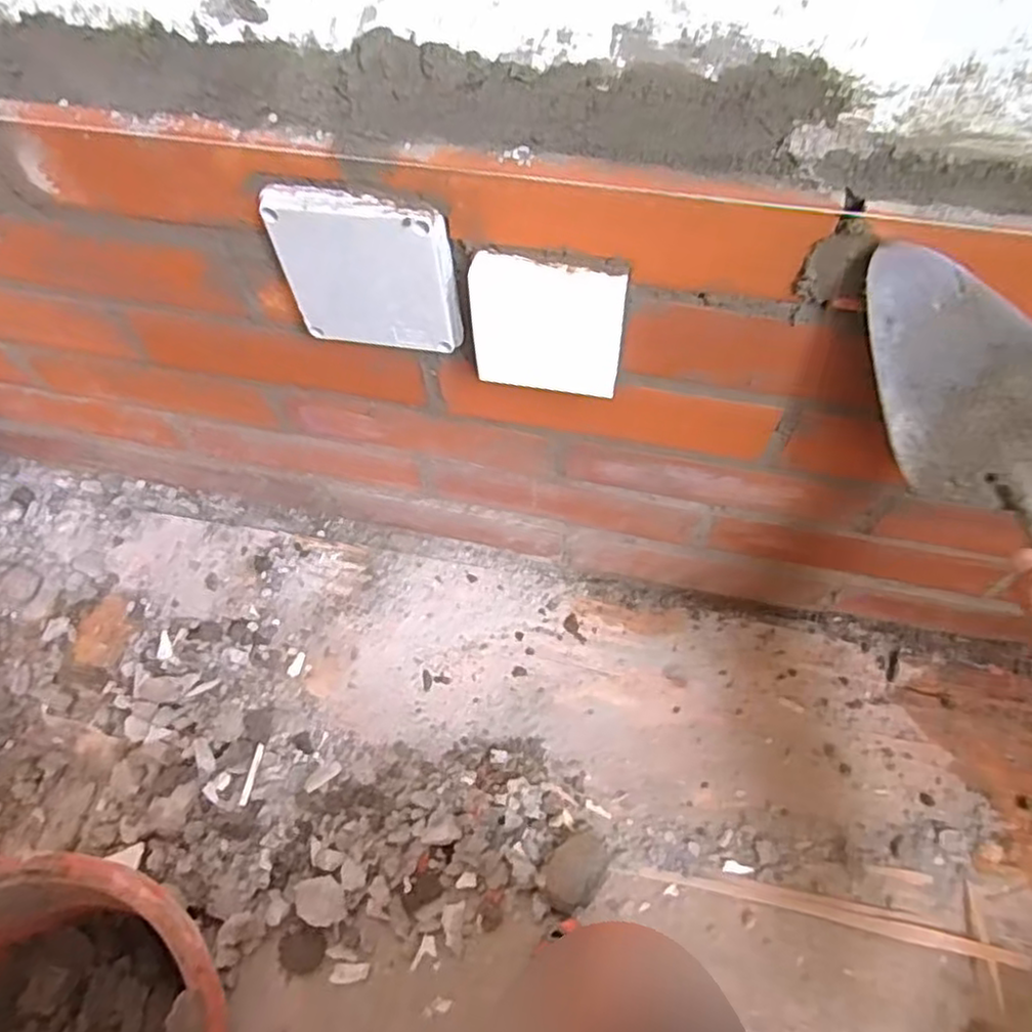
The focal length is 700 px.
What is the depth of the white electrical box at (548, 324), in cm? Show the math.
Opposite edges: (469, 311), (623, 333)
Real size ~ 9.2 cm
Size in pixels = sqrt((623 - 469)**2 + (333 - 311)**2) = 156 px
Distance from the camera = focal length * real size / size in pixels = 700 * 9.2 / 156 = 41.3 cm
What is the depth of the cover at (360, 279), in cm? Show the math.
Opposite edges: (278, 262), (454, 262)
Real size ~ 10.6 cm
Size in pixels = 454 - 278 = 176 px
Distance from the camera = focal length * real size / size in pixels = 700 * 10.6 / 176 = 42.2 cm
